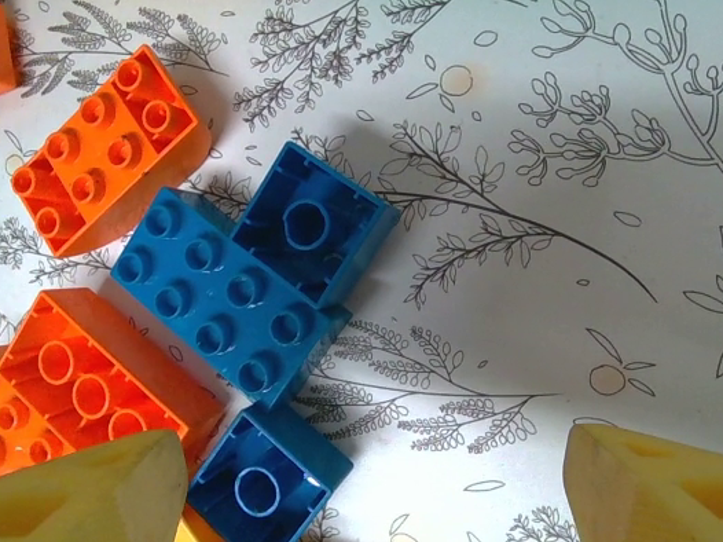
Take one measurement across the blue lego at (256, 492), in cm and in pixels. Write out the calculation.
True span: about 3.6 cm
Endpoints: (222, 536), (308, 426)
Apparent span = sqrt((308 - 222)^2 + (536 - 426)^2) = 140 px
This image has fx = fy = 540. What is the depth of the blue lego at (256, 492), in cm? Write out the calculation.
Distance = focal length * true span / apparent span = 540 * 3.6 / 140 = 13.9 cm
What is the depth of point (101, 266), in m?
0.182
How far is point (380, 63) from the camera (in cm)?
15.7
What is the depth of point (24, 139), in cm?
19.3
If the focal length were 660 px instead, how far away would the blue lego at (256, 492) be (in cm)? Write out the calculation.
Distance = focal length * true span / apparent span = 660 * 3.6 / 140 = 17.0 cm
